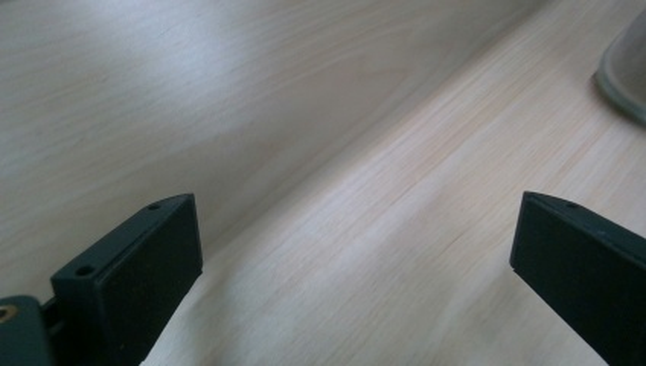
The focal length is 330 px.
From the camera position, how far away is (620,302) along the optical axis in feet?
0.22

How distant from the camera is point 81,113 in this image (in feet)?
0.51

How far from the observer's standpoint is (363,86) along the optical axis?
17.5 cm

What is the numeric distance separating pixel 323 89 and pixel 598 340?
143 millimetres

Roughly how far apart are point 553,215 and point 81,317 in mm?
102

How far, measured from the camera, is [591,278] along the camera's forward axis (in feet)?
0.24

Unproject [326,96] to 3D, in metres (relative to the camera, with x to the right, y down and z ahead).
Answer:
(0.002, -0.044, 0.169)

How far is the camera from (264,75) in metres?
0.17

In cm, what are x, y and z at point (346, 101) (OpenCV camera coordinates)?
(1.2, -4.2, 16.8)

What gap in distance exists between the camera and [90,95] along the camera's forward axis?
16.2 cm

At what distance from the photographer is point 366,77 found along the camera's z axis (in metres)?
0.18

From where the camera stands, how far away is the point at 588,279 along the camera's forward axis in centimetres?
7.3

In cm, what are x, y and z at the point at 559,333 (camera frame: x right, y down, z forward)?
(7.3, 4.6, 10.1)

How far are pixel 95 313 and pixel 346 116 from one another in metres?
0.13

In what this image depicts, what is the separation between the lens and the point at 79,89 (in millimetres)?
164
